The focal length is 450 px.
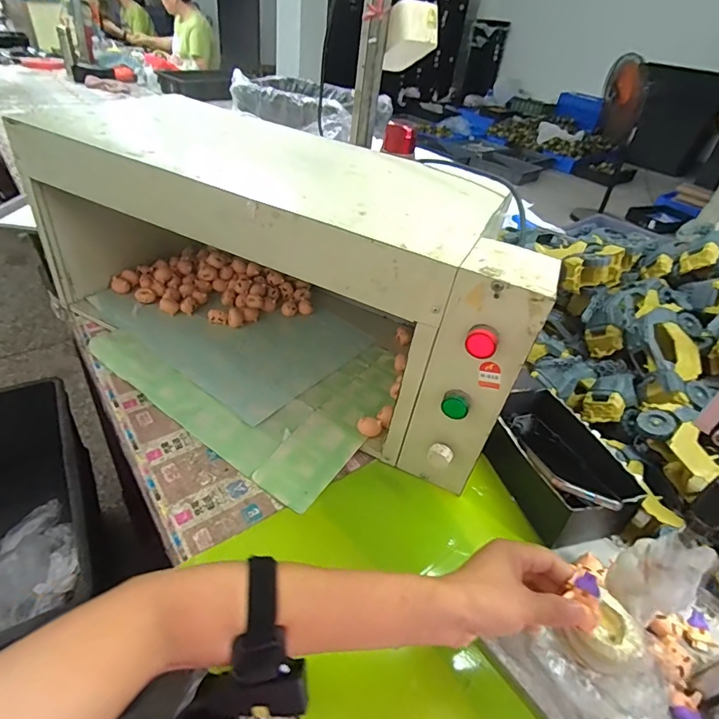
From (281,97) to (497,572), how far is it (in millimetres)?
1691

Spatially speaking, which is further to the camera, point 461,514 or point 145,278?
point 145,278

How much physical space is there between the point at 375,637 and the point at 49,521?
2.737 ft

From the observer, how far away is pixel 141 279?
766 mm

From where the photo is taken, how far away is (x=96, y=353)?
645 millimetres

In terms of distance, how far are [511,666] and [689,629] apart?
0.601ft

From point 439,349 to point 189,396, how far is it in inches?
13.53

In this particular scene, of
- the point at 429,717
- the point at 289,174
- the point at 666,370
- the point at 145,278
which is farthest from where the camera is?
the point at 145,278

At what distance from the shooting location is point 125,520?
119.5cm

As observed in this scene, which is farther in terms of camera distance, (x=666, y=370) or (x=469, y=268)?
(x=666, y=370)

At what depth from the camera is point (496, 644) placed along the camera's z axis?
0.418 meters

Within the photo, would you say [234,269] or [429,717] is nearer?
[429,717]

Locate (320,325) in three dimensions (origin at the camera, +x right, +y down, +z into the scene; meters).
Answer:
(-0.065, -0.057, 0.744)

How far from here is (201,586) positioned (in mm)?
307

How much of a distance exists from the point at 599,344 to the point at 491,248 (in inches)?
14.11

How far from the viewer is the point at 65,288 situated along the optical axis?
70.3cm

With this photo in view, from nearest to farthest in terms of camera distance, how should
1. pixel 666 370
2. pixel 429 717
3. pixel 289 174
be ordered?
1. pixel 429 717
2. pixel 289 174
3. pixel 666 370

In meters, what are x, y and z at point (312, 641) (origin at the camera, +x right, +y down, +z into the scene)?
(-0.033, 0.199, 0.319)

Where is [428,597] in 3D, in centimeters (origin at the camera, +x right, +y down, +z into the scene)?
(5.1, 17.5, 33.4)

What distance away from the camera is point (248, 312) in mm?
731

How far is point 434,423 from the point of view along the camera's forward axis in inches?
19.39

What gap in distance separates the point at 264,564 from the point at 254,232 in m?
0.314

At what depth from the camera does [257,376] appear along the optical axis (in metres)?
0.634
